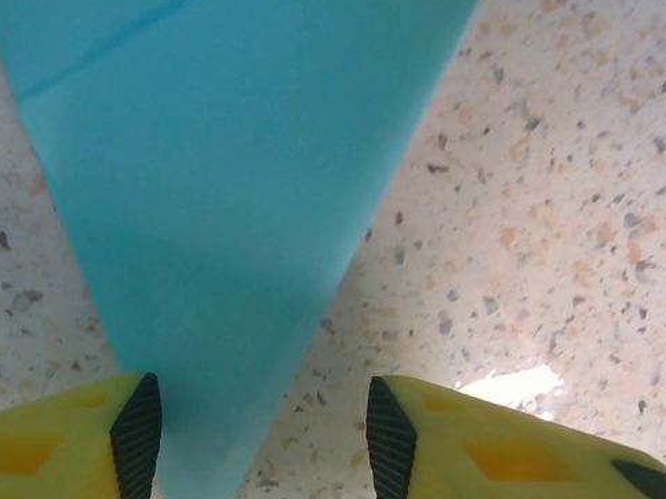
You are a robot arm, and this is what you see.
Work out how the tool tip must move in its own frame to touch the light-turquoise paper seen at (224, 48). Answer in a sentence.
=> Move the gripper 8 mm left, 53 mm up and 36 mm forward.
